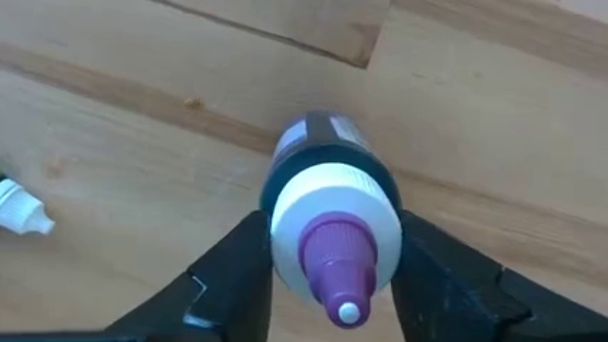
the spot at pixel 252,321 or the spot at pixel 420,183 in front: the spot at pixel 252,321
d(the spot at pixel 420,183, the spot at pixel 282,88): 67 millimetres
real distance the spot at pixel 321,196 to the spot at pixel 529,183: 131 millimetres
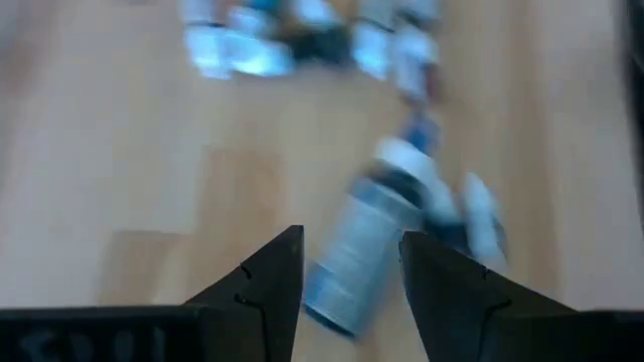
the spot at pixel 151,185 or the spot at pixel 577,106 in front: the spot at pixel 151,185
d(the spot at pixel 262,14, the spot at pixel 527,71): 201 millimetres
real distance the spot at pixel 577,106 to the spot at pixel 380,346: 233 millimetres
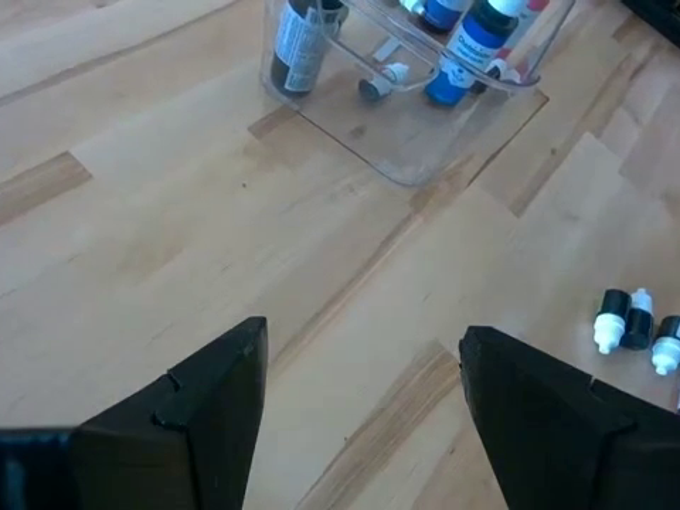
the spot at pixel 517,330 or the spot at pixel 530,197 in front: the spot at pixel 517,330
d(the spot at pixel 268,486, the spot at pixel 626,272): 315 millimetres
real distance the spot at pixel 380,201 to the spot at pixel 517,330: 124 millimetres
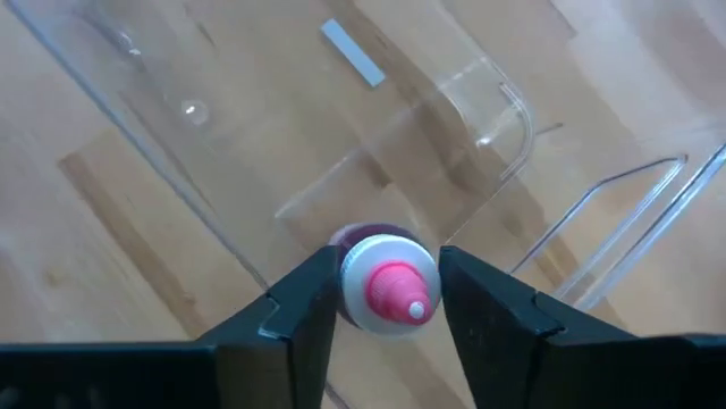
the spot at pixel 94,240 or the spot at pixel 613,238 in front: the spot at pixel 94,240
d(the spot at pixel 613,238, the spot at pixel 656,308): 49 millimetres
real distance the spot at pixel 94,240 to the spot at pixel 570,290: 257 millimetres
